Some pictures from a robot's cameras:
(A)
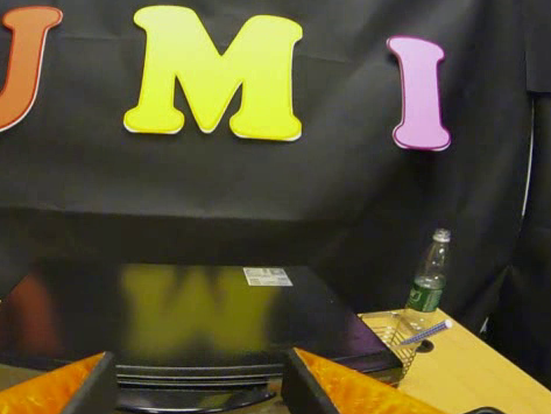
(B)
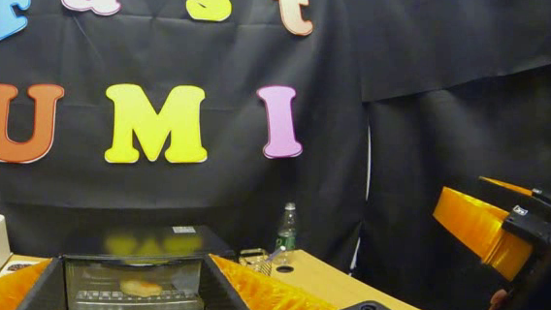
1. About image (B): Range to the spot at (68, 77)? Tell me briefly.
Roughly 78 cm.
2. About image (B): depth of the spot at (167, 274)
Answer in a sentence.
It's roughly 49 cm from the lens.
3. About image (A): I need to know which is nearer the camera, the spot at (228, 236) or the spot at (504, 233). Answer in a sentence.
The nearer one is the spot at (228, 236).
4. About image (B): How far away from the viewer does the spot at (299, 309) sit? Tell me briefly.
About 10 cm from the camera.
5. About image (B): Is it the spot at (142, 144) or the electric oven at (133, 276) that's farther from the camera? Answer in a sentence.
The more distant is the spot at (142, 144).
